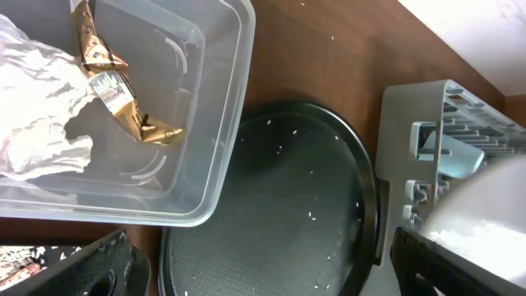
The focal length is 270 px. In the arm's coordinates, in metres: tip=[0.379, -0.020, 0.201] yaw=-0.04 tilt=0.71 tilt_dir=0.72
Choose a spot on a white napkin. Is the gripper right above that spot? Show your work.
White napkin: at (37, 107)
Where the gripper would land: (153, 182)
Gap right in the picture ≈ -0.089 m
Gap up in the picture ≈ 0.064 m
Picture right, in the arm's axes = (cos(yaw), sin(yaw)) = (cos(-0.04), sin(-0.04)) = (0.999, -0.040)
Picture up, in the arm's axes = (-sin(yaw), cos(yaw)) = (0.040, 0.999)
Move = gap right × picture right + gap up × picture up = -0.089 × (0.999, -0.040) + 0.064 × (0.040, 0.999) = (-0.086, 0.067) m
New position = tip + move = (0.379, -0.020) + (-0.086, 0.067) = (0.293, 0.047) m
Length of the move = √((-0.086)² + 0.067²) = 0.109 m
Lined up (within 0.02 m)? 0.109 ≥ 0.02, so no
